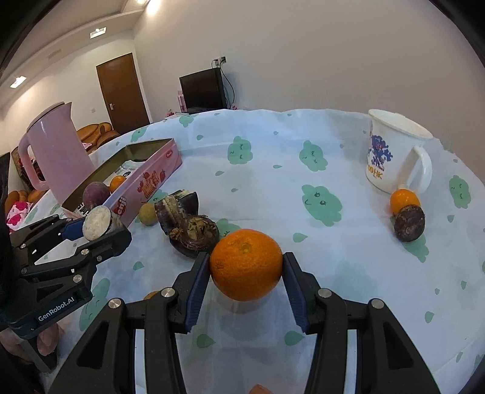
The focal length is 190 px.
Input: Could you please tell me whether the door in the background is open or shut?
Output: It looks shut.
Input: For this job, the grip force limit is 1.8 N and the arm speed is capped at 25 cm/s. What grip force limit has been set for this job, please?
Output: 1.8 N
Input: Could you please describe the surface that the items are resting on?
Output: They are on a table covered with a white or pale blue cloth with a green leaf pattern.
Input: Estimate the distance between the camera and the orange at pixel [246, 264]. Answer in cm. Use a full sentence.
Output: The camera sees the orange at pixel [246, 264] at a depth of 10.0 cm.
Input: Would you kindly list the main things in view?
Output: There are several oranges, a white mug with a floral design, a pink pitcher, a pink box holding round items, some dark round objects, a black screen and a brown door.
